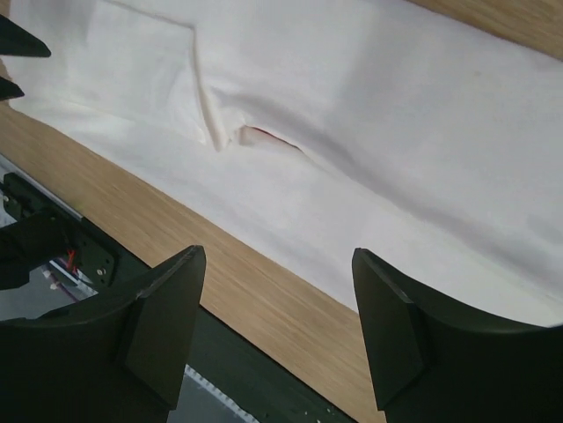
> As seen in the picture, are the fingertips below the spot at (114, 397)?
no
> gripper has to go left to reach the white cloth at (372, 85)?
no
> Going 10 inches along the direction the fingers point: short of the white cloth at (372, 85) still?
no
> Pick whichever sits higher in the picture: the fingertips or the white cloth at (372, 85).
the white cloth at (372, 85)
